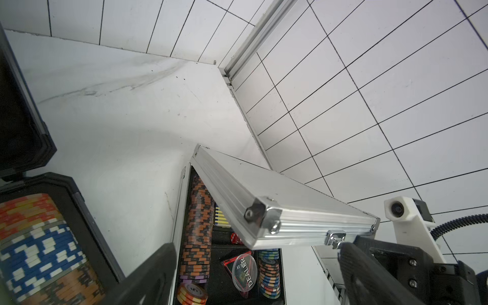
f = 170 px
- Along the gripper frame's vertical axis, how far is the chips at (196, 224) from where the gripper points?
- Move 9.7cm down.
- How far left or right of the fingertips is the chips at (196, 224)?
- Roughly 7.3cm left.
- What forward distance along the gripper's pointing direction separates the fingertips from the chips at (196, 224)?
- 10.3cm in the pointing direction.
